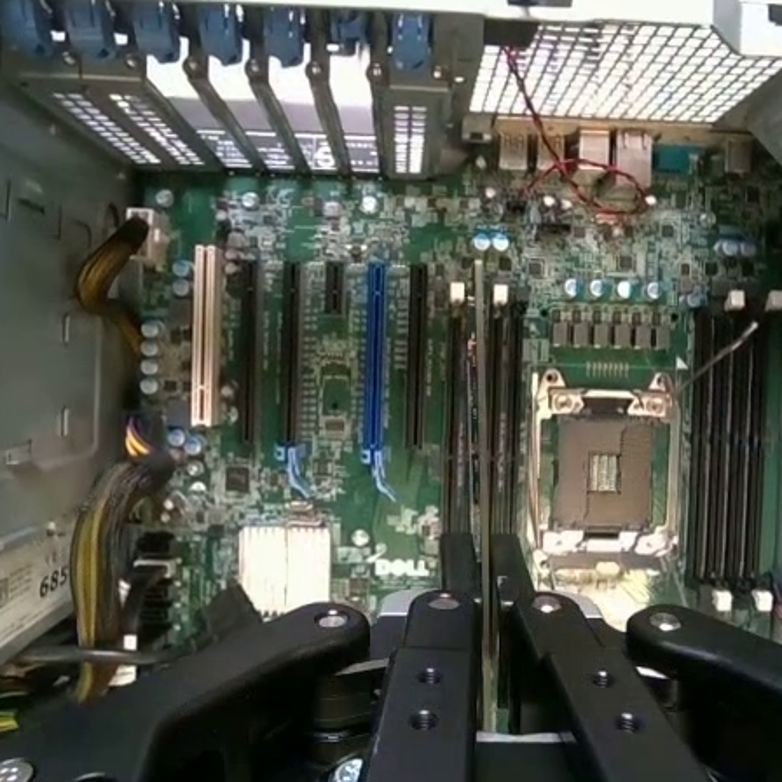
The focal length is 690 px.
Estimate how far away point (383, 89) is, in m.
0.23
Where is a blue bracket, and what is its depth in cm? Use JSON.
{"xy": [25, 18], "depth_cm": 20.9}
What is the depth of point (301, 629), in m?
0.11
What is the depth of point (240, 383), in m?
0.33
